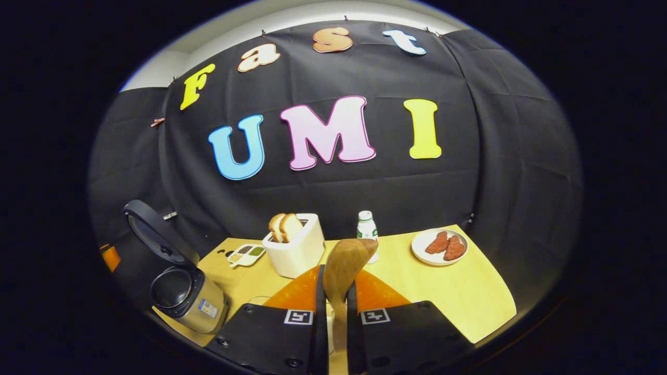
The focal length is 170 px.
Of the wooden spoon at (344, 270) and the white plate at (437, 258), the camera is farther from the white plate.
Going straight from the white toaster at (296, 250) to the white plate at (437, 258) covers 44.4 centimetres.
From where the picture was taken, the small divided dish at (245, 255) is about 57.7 centimetres away.
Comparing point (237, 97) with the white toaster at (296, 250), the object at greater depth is point (237, 97).
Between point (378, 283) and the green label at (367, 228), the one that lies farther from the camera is the green label at (367, 228).
